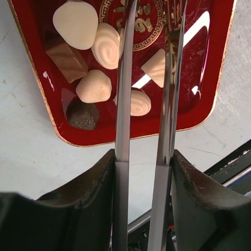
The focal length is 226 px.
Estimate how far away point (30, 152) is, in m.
0.255
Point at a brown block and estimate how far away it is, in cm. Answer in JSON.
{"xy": [66, 58], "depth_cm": 18.1}
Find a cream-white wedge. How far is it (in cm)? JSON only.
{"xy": [155, 65], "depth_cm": 20.6}
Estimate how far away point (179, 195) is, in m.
0.101
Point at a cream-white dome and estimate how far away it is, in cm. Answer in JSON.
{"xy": [94, 86], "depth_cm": 20.3}
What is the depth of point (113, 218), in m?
0.112
